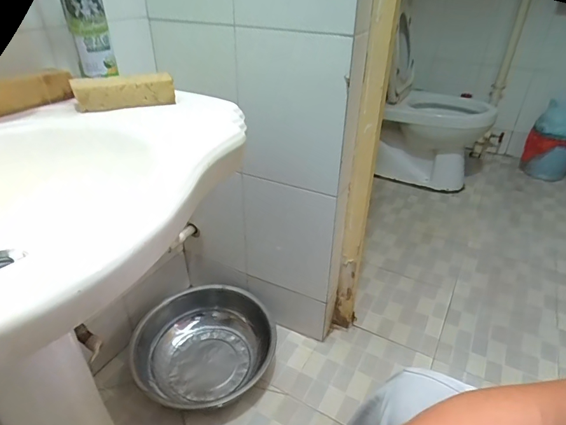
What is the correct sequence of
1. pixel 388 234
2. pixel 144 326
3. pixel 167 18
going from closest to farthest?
pixel 167 18 → pixel 144 326 → pixel 388 234

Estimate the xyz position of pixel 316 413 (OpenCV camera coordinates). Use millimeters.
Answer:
(82, 493, 945)

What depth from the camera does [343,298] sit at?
110.6 centimetres

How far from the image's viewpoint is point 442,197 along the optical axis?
1891 millimetres

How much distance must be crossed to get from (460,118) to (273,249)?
114.9 cm

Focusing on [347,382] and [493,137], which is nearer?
[347,382]

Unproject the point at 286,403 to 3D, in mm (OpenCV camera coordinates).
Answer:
(9, 476, 958)

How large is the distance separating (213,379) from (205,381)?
2.3 centimetres

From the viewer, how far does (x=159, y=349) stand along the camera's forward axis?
103.6 cm

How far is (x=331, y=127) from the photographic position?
2.789 feet

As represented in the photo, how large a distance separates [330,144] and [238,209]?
0.292 meters

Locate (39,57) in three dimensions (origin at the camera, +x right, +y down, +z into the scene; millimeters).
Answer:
(-444, -282, 701)

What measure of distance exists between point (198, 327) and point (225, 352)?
0.382ft

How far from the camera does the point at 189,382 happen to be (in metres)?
1.007

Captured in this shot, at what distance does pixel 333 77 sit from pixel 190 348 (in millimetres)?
831

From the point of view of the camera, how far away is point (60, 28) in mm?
669

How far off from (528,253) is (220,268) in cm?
116.5

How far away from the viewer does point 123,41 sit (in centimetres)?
91.5

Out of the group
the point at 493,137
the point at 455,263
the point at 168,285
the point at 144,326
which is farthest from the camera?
the point at 493,137

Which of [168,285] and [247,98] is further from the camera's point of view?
[168,285]

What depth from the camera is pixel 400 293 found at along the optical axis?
130.0 centimetres

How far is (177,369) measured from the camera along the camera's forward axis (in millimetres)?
1049
